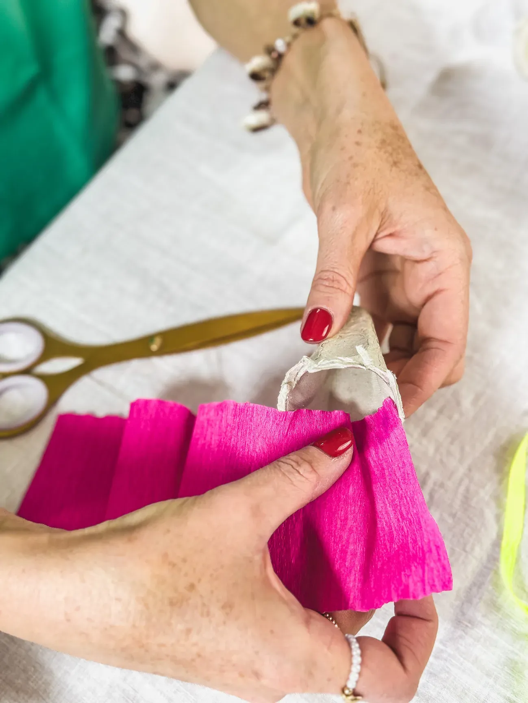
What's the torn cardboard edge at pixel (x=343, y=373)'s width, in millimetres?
48 mm.
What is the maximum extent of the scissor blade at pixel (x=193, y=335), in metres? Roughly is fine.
0.12 m.
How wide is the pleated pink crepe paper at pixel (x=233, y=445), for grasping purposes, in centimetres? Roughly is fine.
6 cm.
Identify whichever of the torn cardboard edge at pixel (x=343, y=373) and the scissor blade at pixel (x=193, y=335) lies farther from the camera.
The scissor blade.
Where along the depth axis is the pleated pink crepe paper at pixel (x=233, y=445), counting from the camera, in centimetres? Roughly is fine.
30 cm.
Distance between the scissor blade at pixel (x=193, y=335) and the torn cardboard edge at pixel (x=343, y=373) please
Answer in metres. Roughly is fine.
0.11 m.
